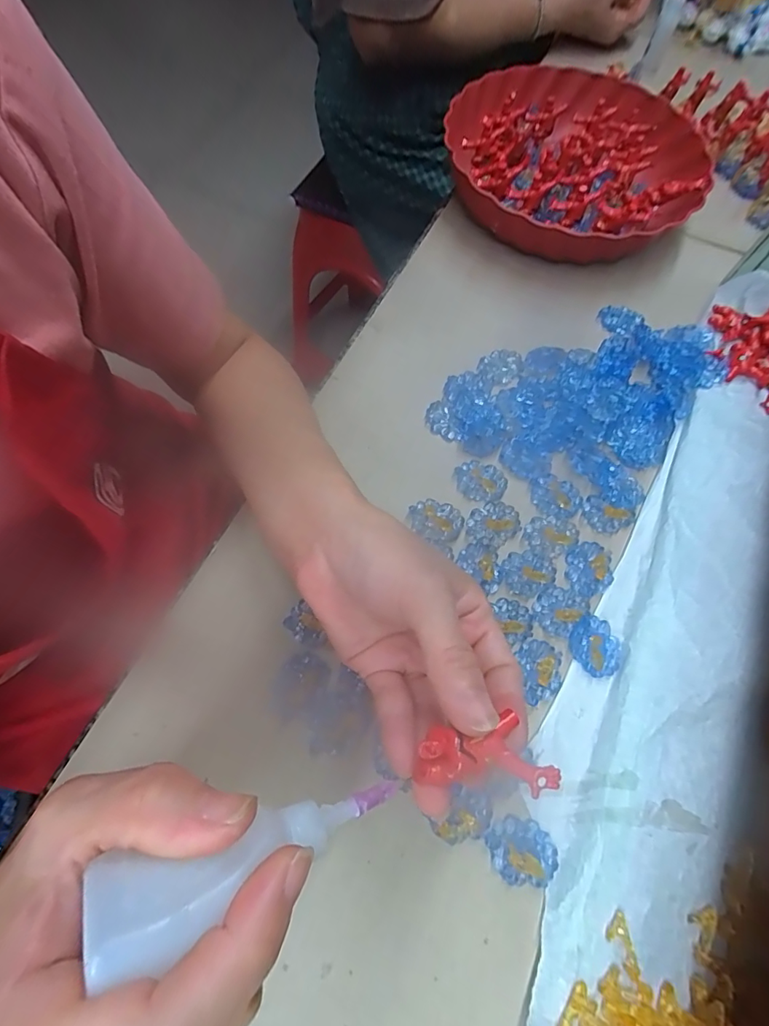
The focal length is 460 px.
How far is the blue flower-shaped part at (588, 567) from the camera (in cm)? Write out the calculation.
Opposite edges: (587, 541), (587, 599)
True size ≈ 4.0 cm
Size in pixels = 599 − 541 = 58 px
Distance = focal length × true size ÷ size in pixels = 460 × 4.0 ÷ 58 = 31.7 cm
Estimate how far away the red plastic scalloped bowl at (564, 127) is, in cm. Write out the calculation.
Opposite edges: (451, 165), (712, 165)
True size ≈ 25.6 cm
Size in pixels = 712 − 451 = 261 px
Distance = focal length × true size ÷ size in pixels = 460 × 25.6 ÷ 261 = 45.1 cm
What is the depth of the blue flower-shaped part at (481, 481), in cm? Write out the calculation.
Opposite edges: (455, 480), (507, 480)
True size ≈ 3.8 cm
Size in pixels = 507 − 455 = 52 px
Distance = focal length × true size ÷ size in pixels = 460 × 3.8 ÷ 52 = 33.6 cm
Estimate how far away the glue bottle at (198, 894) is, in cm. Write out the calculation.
Opposite edges: (82, 886), (395, 791)
True size ≈ 9.5 cm
Size in pixels = √((395 − 82)² + (886 − 791)²) = 327 px
Distance = focal length × true size ÷ size in pixels = 460 × 9.5 ÷ 327 = 13.4 cm
